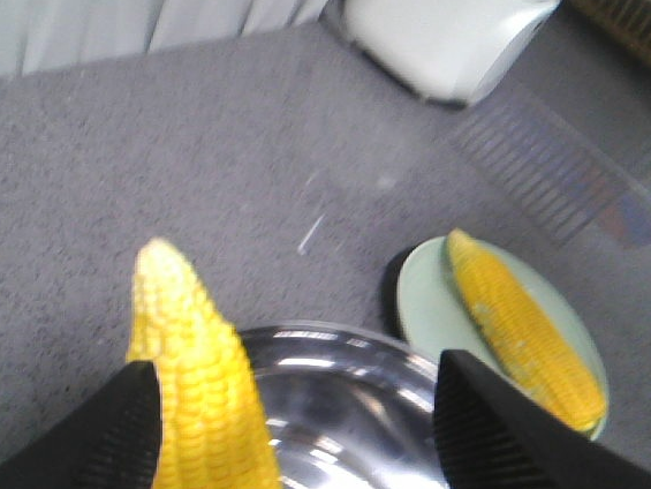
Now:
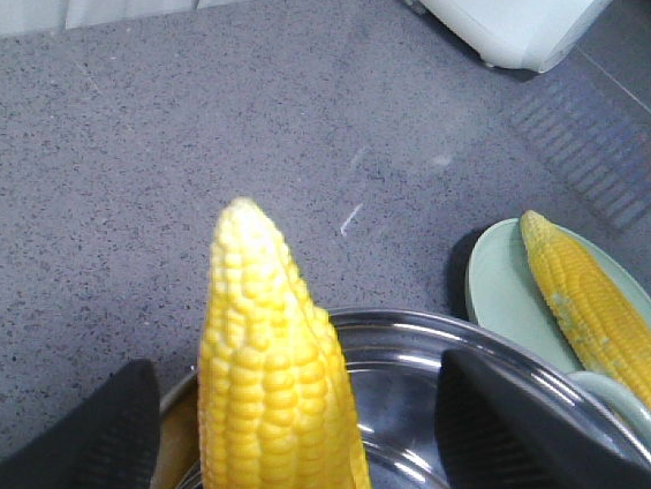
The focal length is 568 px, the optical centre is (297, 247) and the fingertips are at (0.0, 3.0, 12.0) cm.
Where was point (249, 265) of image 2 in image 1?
[162, 291]
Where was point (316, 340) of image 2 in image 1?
[219, 348]
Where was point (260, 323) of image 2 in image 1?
[172, 336]
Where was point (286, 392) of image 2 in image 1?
[194, 389]
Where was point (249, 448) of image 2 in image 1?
[166, 434]
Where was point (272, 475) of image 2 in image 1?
[185, 456]
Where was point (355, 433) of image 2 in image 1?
[258, 421]
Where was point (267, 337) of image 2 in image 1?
[178, 347]
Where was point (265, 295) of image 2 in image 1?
[175, 314]
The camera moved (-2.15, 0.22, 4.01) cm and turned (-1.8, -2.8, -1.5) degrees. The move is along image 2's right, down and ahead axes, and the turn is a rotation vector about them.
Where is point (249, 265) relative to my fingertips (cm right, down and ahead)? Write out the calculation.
In image 1: (162, 291)
Lens distortion: small
Corrected for the turn = (162, 291) rotated by (1.8, 2.8, 1.5) degrees = (190, 270)
Shift in x = 190 - 249 = -59 px
Pixels from centre = 190 - 297 = -107 px
Depth = (focal length * move right - pixels from centre * move ahead) / shift = (568 * (-2.15) - (-107) * 4.01) / (-59) = (-1221.2 - (-429.07)) / (-59) = -792.13 / (-59) = 13.4 cm
Right of the camera = (x - centre x) * depth / focal length = (249 - 297) * 13.4 / 568 = -1.1 cm
Down from the camera = (y - centre y) * depth / focal length = (265 - 247) * 13.4 / 568 = 0.4 cm
From the fingertips = (right, down, depth) - fingertips = (-1.1, 0.4, 13.4) - (0.0, 3.0, 12.0) = (-1.1, -2.6, 1.4) cm
Between the fingers? no
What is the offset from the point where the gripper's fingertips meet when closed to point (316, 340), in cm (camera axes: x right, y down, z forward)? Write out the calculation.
In image 1: (219, 348)
Lens distortion: small
Corrected for the turn = (219, 348) rotated by (1.8, 2.8, 1.5) degrees = (245, 327)
Shift in x = 245 - 316 = -71 px
Pixels from centre = 245 - 297 = -52 px
Depth = (focal length * move right - pixels from centre * move ahead) / shift = (568 * (-2.15) - (-52) * 4.01) / (-71) = (-1221.2 - (-208.52)) / (-71) = -1012.68 / (-71) = 14.3 cm
Right of the camera = (x - centre x) * depth / focal length = (316 - 297) * 14.3 / 568 = 0.5 cm
Down from the camera = (y - centre y) * depth / focal length = (340 - 247) * 14.3 / 568 = 2.3 cm
From the fingertips = (right, down, depth) - fingertips = (0.5, 2.3, 14.3) - (0.0, 3.0, 12.0) = (0.5, -0.7, 2.3) cm
Between the fingers? no
